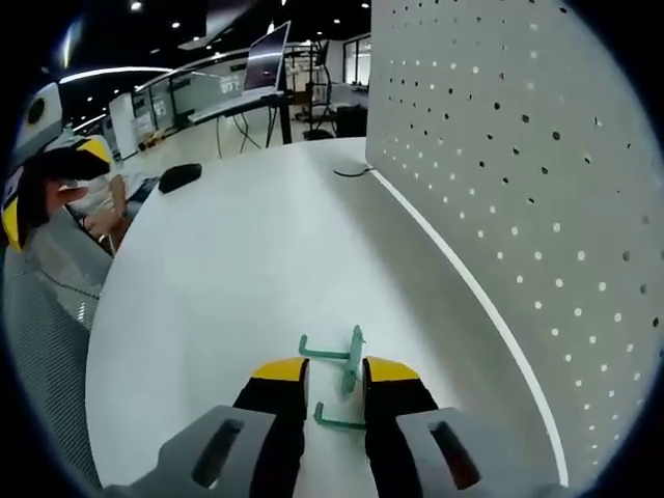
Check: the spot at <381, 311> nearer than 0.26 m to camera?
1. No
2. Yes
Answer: 2
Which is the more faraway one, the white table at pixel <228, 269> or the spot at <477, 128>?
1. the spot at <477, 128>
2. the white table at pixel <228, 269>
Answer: 2
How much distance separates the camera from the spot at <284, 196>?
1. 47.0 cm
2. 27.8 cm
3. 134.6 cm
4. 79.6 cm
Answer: 2
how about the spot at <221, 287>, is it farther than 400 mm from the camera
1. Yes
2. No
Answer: 2
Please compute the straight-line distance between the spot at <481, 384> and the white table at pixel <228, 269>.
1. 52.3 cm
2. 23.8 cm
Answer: 2
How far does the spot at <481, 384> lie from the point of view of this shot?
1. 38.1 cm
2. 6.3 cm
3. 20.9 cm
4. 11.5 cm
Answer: 4
